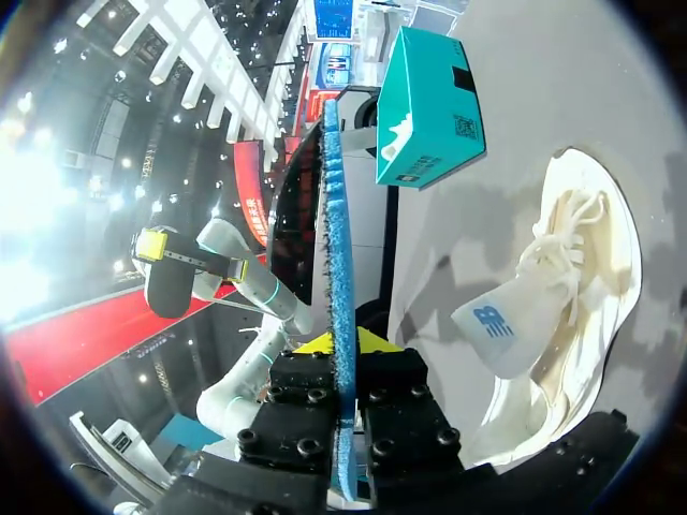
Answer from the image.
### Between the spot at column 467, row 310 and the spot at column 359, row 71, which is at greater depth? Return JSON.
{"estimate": "spot at column 359, row 71"}

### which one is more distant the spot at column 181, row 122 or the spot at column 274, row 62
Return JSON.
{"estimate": "spot at column 274, row 62"}

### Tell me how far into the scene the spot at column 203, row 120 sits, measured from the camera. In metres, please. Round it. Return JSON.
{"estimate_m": 4.3}

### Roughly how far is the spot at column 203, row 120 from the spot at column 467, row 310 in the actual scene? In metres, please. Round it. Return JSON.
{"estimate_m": 6.5}

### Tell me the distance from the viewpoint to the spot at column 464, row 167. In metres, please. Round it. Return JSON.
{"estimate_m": 0.4}

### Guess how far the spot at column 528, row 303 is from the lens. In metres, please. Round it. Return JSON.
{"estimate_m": 0.1}

